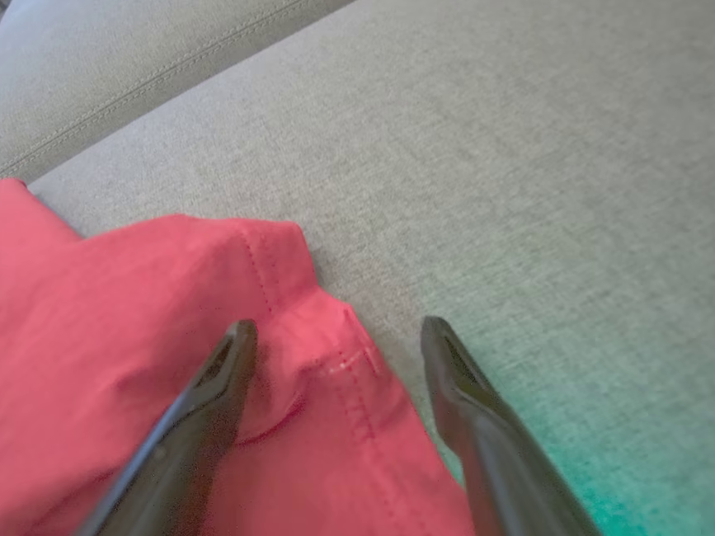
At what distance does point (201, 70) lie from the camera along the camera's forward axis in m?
0.37

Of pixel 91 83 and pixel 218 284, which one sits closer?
pixel 218 284

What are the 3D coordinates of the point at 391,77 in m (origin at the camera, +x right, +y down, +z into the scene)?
(0.014, -0.082, 0.183)

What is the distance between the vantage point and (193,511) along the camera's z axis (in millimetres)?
66

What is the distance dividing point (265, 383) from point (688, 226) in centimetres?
11.7

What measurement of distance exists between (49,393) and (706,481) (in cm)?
15.3

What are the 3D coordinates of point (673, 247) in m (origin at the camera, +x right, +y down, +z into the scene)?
(0.080, -0.005, 0.107)

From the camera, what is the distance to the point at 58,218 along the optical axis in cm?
17.7

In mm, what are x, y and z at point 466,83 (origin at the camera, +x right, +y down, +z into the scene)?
(42, -72, 167)

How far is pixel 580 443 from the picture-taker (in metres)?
0.09

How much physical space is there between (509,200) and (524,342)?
0.05m

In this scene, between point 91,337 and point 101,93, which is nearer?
point 91,337

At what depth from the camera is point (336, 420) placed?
9.7cm

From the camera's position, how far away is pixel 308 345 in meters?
0.11

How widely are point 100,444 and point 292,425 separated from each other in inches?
1.84

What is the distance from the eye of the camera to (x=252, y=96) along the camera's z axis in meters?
0.21

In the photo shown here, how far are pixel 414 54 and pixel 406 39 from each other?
17 millimetres

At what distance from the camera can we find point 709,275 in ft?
0.33

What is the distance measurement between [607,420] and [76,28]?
558mm

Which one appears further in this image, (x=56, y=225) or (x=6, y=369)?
(x=56, y=225)

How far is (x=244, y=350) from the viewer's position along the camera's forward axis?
0.10m

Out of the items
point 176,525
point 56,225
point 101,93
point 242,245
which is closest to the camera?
point 176,525

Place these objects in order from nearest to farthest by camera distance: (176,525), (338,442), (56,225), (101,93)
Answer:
(176,525) → (338,442) → (56,225) → (101,93)
